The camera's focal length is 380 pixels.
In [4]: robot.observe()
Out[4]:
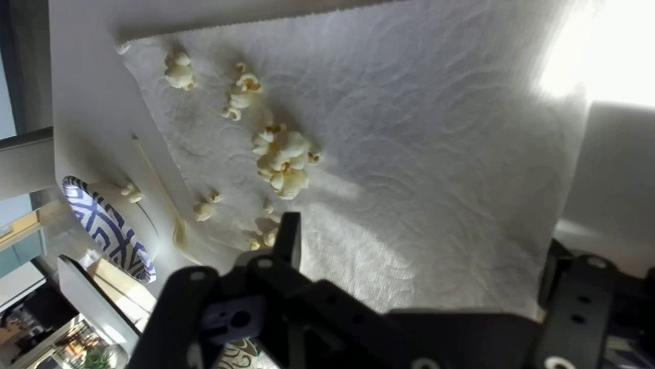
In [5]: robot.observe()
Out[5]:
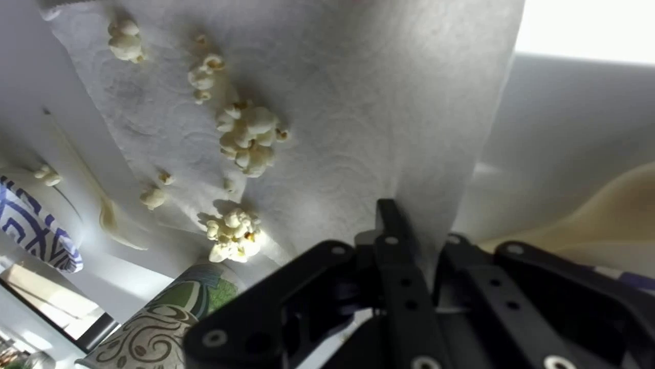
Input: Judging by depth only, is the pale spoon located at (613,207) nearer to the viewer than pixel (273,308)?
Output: no
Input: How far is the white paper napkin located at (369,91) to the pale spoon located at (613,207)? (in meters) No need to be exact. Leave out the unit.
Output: 0.10
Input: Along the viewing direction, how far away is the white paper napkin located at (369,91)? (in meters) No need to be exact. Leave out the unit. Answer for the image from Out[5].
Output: 0.16
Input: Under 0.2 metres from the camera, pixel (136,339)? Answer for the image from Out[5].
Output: no
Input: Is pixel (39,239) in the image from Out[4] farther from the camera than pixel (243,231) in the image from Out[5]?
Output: yes
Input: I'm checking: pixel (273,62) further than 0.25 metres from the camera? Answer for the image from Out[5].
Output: no
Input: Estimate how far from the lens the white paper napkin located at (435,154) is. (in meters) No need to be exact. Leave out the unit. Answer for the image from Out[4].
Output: 0.16
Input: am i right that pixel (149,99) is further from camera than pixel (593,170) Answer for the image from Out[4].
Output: yes
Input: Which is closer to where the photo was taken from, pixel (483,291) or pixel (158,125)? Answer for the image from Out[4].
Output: pixel (483,291)
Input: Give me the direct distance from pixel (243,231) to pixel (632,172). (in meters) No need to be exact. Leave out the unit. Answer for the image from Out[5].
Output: 0.21
